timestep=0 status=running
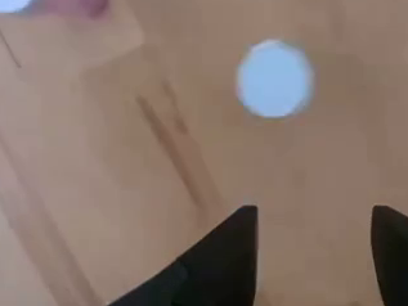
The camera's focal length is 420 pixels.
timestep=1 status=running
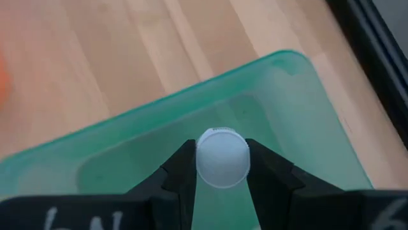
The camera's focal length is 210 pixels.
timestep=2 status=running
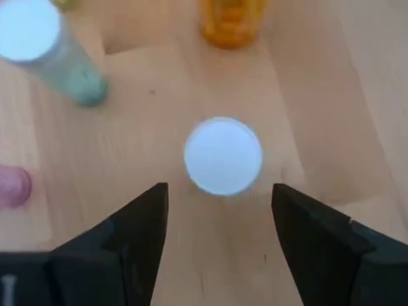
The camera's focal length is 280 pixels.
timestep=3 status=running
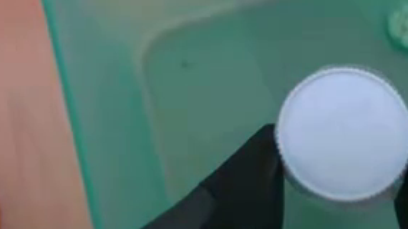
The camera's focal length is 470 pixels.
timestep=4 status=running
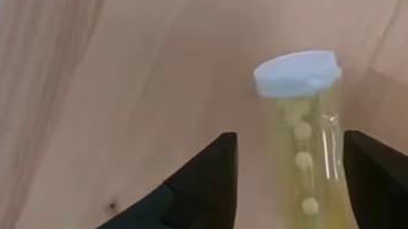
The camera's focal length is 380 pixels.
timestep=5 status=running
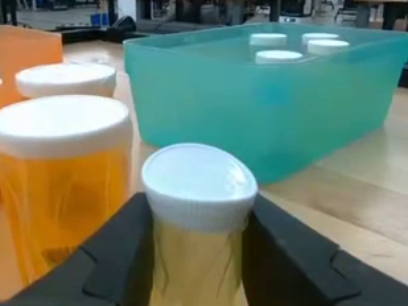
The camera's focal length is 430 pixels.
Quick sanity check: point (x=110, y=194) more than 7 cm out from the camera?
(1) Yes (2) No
1
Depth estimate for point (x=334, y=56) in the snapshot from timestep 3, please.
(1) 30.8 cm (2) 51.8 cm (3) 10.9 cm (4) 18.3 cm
4
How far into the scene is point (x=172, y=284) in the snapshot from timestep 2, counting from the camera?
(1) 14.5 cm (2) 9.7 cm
1
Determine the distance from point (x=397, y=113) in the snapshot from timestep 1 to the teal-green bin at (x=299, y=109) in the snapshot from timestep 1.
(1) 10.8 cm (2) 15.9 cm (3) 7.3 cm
1
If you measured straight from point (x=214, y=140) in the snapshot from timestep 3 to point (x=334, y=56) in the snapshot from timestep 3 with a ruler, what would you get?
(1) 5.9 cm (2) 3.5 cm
1
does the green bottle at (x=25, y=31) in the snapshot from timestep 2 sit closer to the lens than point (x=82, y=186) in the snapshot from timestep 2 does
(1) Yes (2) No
1
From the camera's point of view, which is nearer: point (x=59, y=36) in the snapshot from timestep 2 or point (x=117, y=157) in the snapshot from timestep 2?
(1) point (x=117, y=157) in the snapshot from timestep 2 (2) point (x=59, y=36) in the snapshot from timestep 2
2
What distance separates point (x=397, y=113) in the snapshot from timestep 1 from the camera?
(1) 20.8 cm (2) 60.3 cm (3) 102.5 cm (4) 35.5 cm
1
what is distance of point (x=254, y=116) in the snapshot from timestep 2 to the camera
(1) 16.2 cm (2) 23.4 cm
1
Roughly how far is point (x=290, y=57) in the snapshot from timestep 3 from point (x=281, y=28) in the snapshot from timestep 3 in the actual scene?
1.4 cm
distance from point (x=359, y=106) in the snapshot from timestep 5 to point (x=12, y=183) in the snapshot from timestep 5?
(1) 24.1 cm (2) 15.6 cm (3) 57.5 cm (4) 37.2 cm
1
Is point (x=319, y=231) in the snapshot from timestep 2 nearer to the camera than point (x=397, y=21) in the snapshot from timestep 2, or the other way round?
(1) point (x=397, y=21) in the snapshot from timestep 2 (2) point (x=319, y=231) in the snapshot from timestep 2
2
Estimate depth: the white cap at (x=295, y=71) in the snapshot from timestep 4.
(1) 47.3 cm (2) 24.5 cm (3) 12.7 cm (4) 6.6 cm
3
